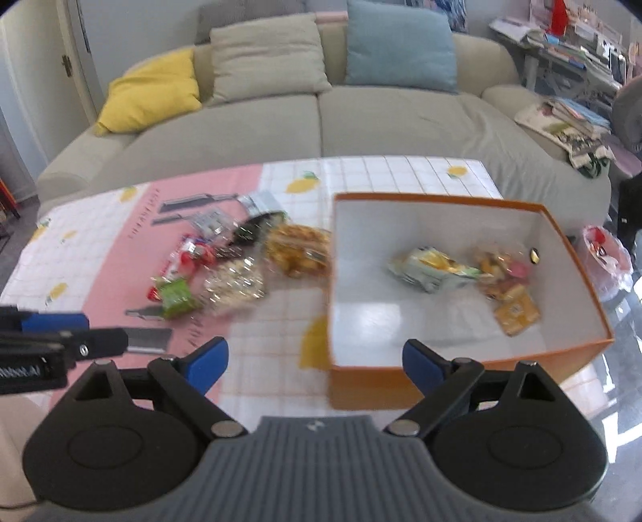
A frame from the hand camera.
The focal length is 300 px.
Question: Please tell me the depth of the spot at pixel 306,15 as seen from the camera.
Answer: around 0.88 metres

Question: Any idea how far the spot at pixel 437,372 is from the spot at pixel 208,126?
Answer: around 0.92 metres

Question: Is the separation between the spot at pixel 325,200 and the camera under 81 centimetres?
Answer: yes

